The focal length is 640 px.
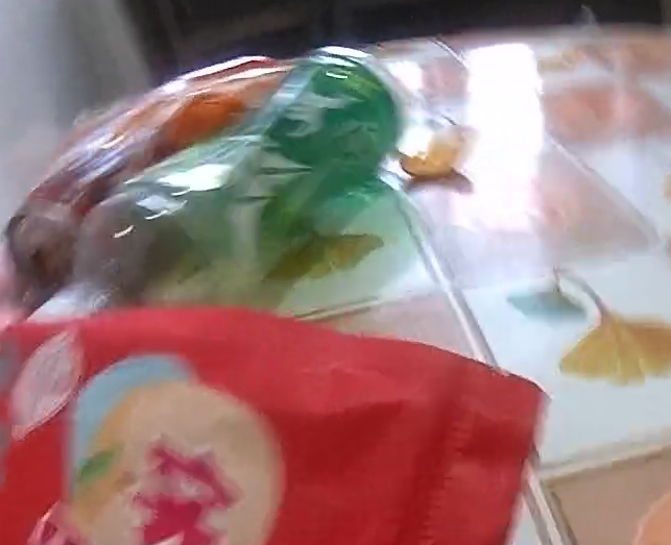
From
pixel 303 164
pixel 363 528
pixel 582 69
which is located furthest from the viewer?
pixel 582 69

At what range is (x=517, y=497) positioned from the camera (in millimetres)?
118

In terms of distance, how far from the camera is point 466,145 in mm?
371

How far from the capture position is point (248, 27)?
1472 mm

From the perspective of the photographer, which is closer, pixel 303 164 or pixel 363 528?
pixel 363 528

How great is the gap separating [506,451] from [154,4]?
1524mm

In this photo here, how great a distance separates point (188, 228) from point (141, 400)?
92 millimetres

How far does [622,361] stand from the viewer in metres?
0.21

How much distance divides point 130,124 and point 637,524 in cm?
27.4

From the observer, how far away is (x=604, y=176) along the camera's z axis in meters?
0.32

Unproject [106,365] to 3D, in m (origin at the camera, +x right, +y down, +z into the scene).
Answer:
(-0.059, 0.022, 0.157)

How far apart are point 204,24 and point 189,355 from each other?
1493 mm

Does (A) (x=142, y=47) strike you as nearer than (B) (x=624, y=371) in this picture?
No

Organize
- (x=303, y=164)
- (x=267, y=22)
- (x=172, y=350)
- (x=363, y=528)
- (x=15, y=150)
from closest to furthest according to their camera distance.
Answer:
(x=363, y=528) → (x=172, y=350) → (x=303, y=164) → (x=15, y=150) → (x=267, y=22)

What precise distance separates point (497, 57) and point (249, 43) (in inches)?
44.23

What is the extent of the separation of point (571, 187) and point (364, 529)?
246 millimetres

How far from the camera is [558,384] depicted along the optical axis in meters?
0.21

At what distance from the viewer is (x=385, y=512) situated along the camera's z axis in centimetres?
11.9

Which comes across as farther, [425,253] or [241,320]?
[425,253]

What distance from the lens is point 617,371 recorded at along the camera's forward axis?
0.20 meters

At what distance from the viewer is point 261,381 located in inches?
5.55

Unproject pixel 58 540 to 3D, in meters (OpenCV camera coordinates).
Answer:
(-0.067, 0.061, 0.133)

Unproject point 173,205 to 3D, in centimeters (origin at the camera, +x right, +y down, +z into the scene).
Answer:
(-5.8, -2.6, 22.8)
